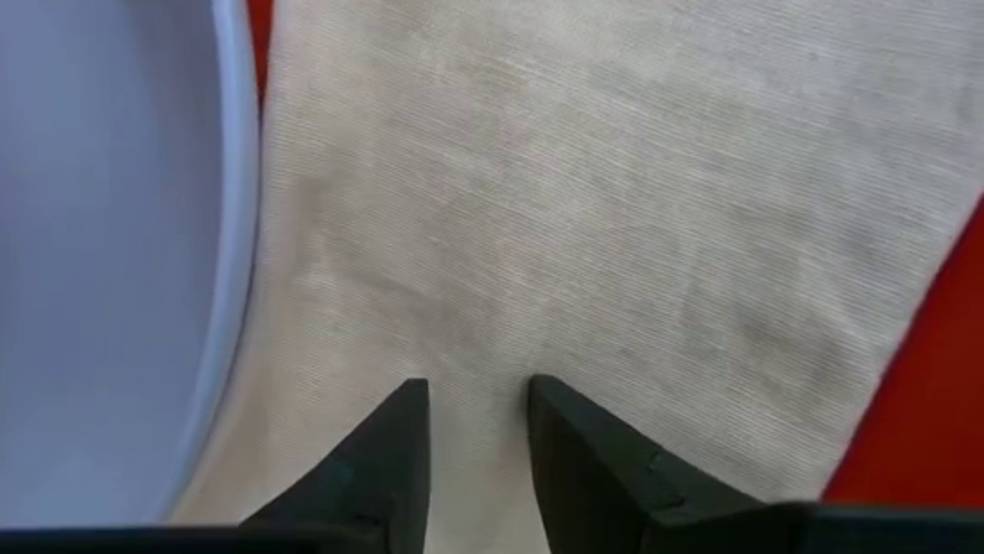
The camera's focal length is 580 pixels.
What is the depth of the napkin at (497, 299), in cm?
10.6
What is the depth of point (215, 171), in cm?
12.0
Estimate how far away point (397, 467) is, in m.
0.070
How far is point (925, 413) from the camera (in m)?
0.094
